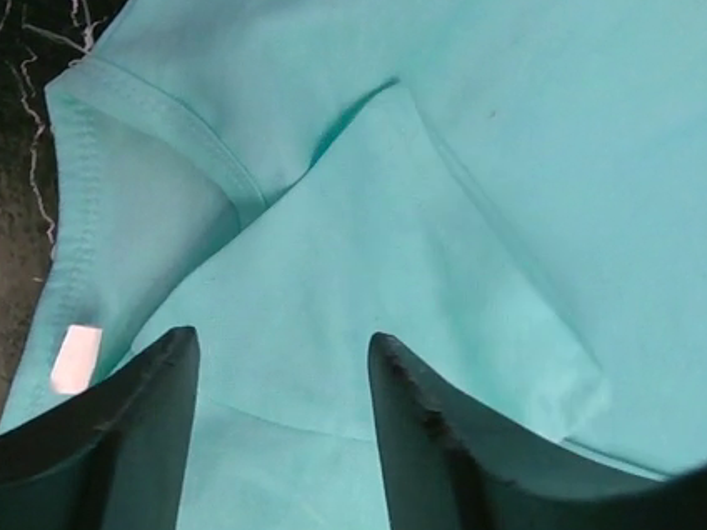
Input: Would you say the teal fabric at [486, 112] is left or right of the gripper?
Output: right
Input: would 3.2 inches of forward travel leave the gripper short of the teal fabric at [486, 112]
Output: yes
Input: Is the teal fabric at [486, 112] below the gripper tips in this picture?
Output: no
